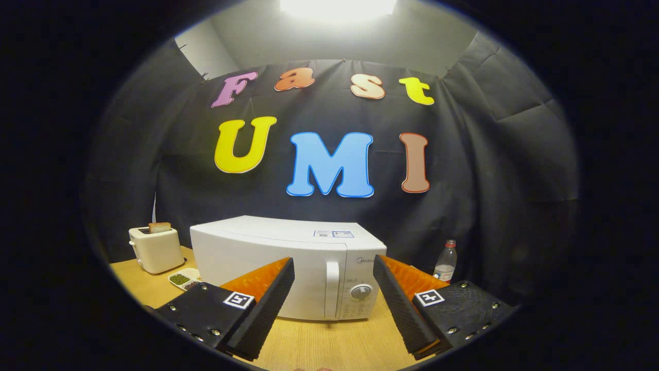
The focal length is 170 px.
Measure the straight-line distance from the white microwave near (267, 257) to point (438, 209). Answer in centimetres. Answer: 67.1 cm
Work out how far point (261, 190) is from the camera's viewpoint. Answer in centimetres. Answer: 62.8 cm
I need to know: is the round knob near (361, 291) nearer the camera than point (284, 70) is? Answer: yes
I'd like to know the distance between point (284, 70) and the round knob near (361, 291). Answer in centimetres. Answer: 119.5 cm
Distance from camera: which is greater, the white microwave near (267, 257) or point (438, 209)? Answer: point (438, 209)
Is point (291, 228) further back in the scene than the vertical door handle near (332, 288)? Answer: yes
